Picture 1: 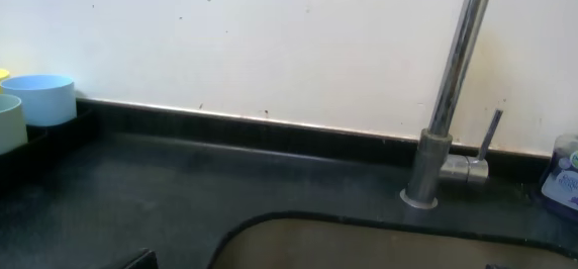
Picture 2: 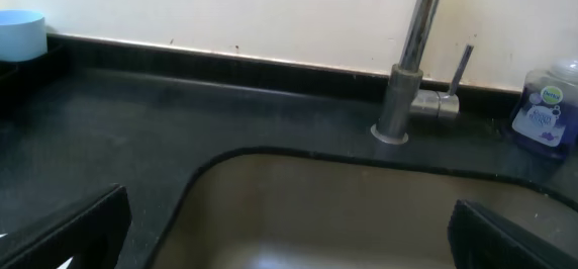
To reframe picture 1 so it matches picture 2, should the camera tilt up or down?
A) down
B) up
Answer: A)
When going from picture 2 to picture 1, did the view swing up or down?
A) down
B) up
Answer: B)
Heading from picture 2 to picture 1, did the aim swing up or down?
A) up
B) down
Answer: A)
